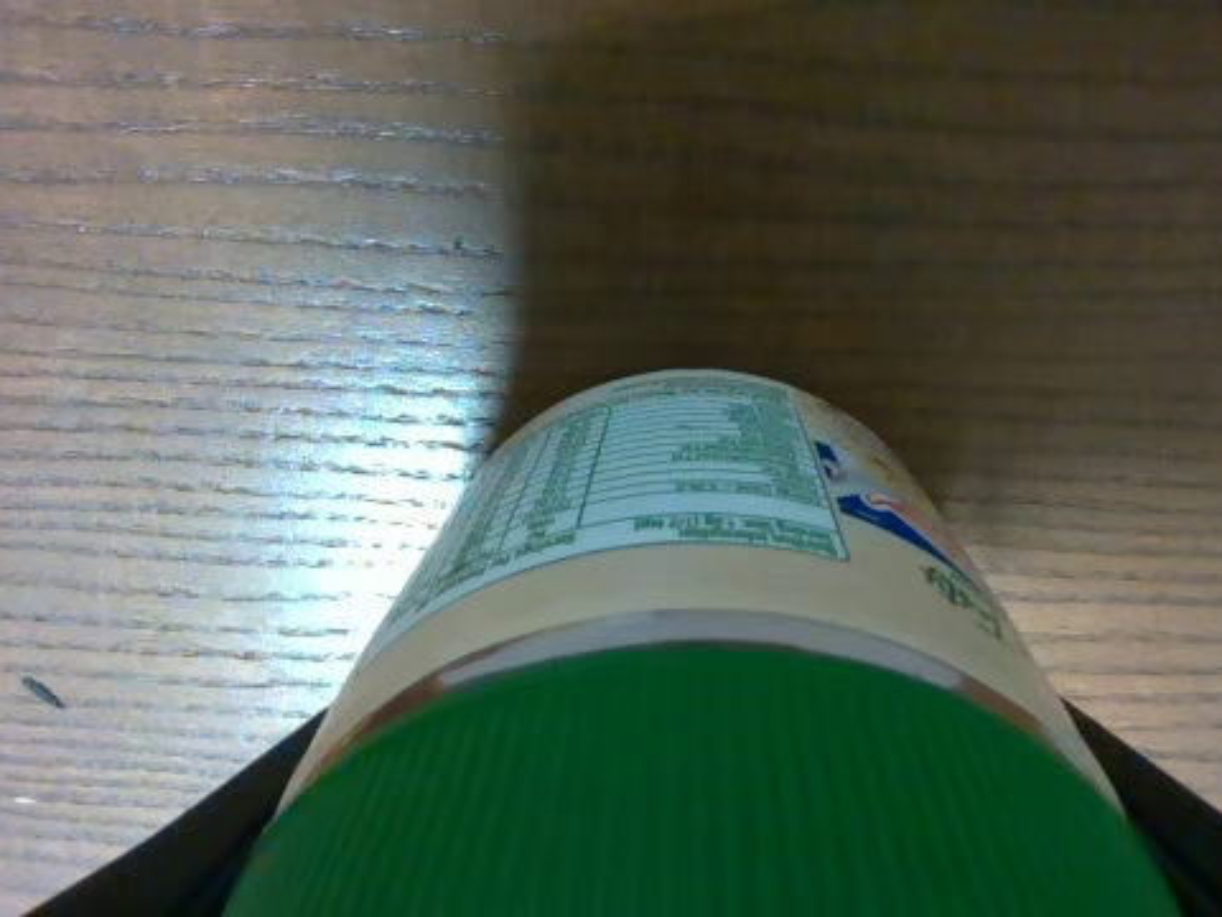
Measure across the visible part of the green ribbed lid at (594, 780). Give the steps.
True size ≈ 5.2 cm
Opposite edges: (319, 780), (1083, 780)
Size in the image = 1083 - 319 = 764 px
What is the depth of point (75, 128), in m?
0.096
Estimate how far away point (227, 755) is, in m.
0.129
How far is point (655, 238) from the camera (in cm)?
10.0
